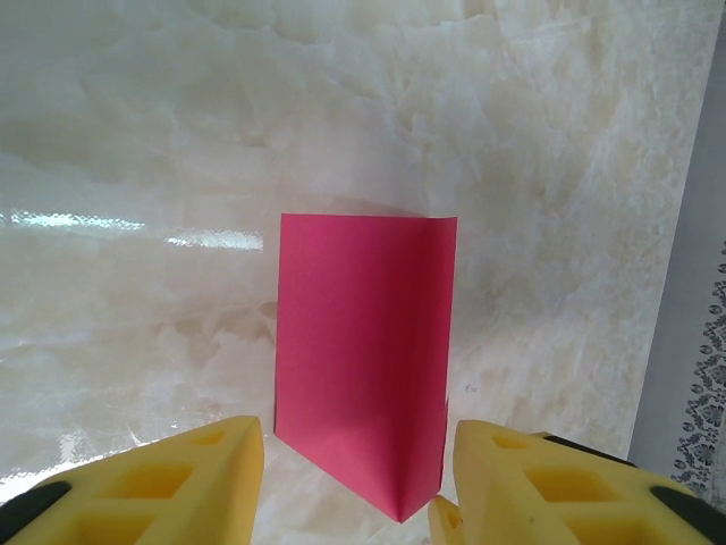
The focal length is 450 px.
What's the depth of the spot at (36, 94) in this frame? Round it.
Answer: 5 inches or so.
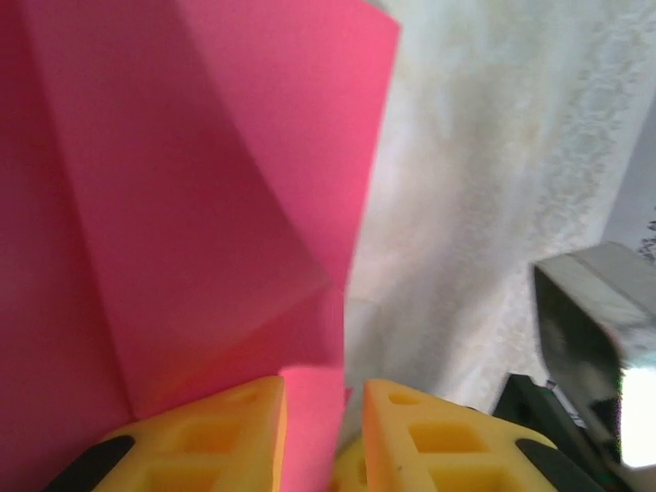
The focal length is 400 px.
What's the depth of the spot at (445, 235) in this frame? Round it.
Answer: 6 inches or so.
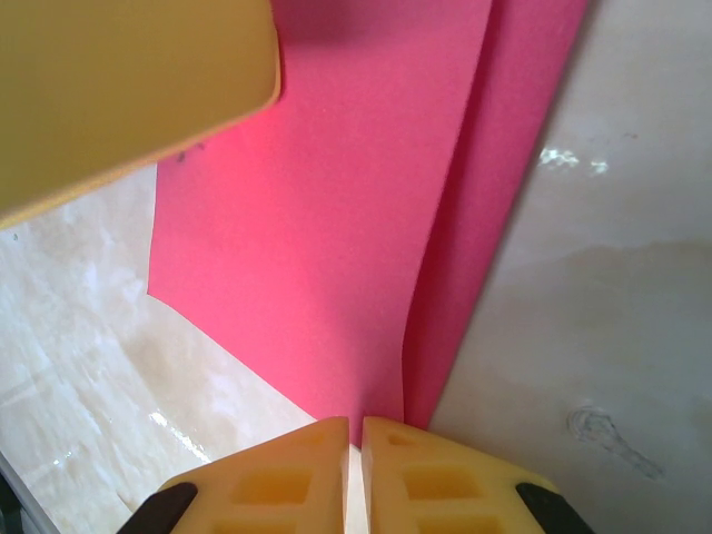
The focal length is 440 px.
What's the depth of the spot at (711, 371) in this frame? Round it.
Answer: 2 inches or so.
